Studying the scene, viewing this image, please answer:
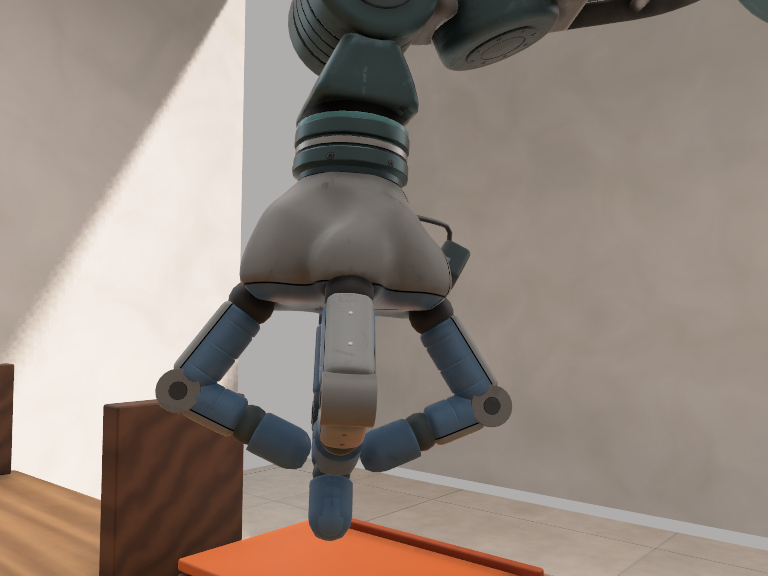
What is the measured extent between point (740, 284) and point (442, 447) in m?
1.977

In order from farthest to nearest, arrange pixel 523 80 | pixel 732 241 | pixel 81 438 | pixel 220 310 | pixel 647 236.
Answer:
1. pixel 523 80
2. pixel 647 236
3. pixel 732 241
4. pixel 81 438
5. pixel 220 310

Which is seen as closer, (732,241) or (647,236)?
(732,241)

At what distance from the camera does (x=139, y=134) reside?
3.417 meters

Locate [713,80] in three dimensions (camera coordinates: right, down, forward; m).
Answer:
(1.614, -1.017, 3.481)

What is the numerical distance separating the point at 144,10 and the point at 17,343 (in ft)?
5.541

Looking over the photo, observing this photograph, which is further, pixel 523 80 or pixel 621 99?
pixel 523 80

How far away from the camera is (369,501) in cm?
380.1

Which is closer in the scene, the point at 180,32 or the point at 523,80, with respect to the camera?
the point at 180,32

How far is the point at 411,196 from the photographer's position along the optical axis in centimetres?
465.7

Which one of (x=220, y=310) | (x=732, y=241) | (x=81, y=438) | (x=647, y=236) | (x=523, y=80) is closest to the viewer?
(x=220, y=310)

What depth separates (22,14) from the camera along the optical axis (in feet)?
9.850

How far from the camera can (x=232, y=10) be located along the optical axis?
385.7cm

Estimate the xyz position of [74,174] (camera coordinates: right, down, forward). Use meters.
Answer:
(-1.380, -0.506, 3.168)

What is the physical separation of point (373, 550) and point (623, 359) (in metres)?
3.469

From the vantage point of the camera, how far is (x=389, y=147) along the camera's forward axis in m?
0.349

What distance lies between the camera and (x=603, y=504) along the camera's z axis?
3761mm

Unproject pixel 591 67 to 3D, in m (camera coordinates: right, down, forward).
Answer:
(1.135, -1.207, 3.888)

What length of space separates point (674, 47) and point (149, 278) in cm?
286.9

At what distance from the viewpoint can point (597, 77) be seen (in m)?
3.864

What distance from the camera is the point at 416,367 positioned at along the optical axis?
4.583 meters

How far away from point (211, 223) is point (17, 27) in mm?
1238

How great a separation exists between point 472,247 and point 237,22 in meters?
1.859
